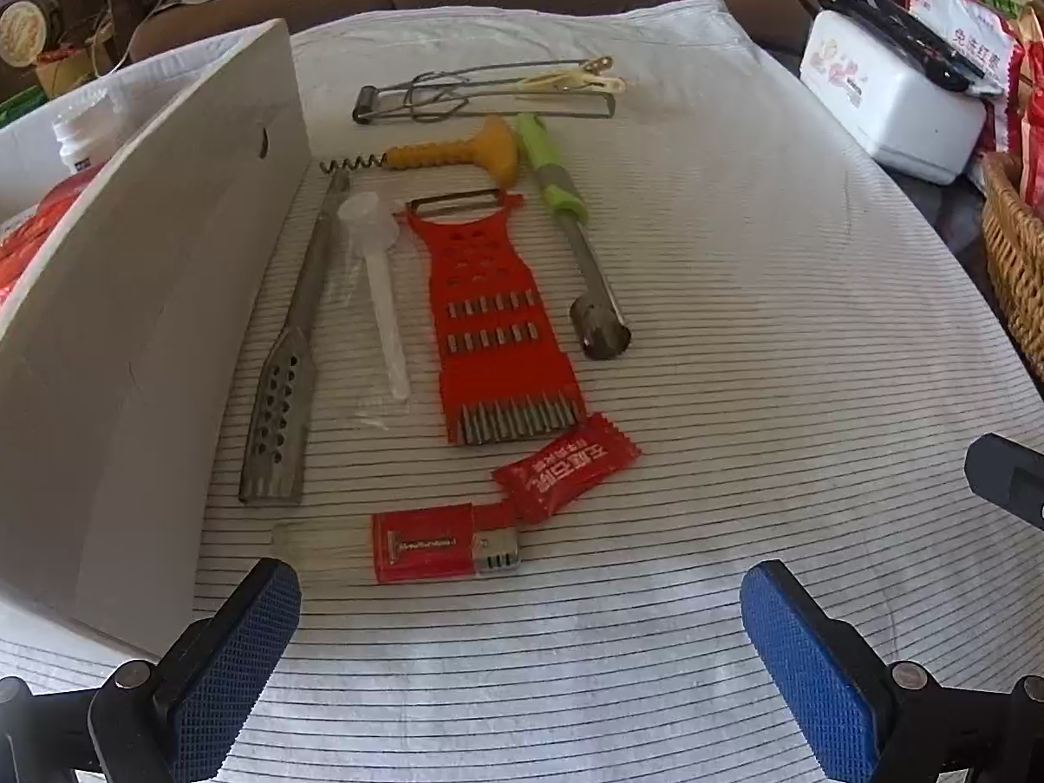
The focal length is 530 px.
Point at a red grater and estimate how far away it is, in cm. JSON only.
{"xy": [499, 314], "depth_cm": 21.4}
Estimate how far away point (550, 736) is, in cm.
13.5
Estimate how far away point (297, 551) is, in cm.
16.3
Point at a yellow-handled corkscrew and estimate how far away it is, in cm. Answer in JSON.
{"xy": [447, 155], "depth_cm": 29.1}
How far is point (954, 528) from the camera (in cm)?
16.8
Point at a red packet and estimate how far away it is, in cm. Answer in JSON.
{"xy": [565, 469], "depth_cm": 17.9}
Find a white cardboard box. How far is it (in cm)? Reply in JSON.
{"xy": [127, 314], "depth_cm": 12.1}
